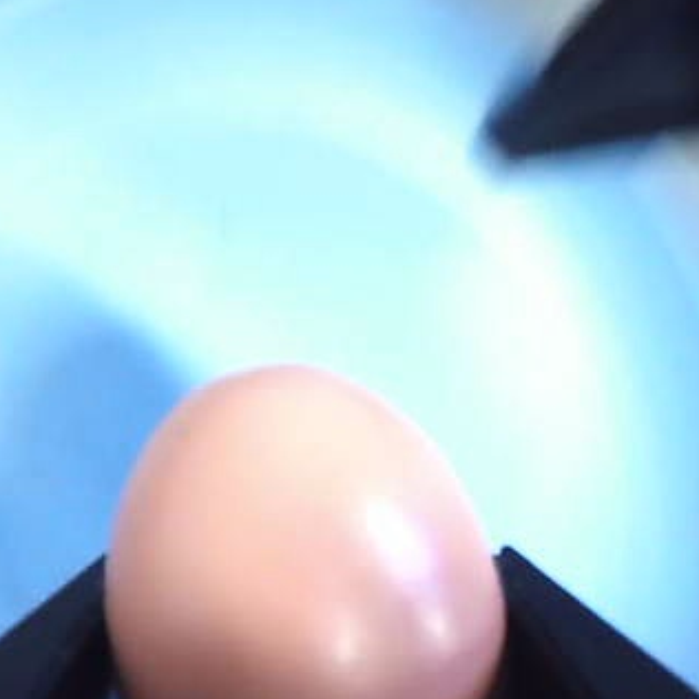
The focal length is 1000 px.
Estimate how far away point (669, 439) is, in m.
0.265
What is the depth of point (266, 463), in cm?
9.9
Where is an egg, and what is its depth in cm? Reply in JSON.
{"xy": [310, 611], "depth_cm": 9.1}
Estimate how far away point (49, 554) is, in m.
0.198
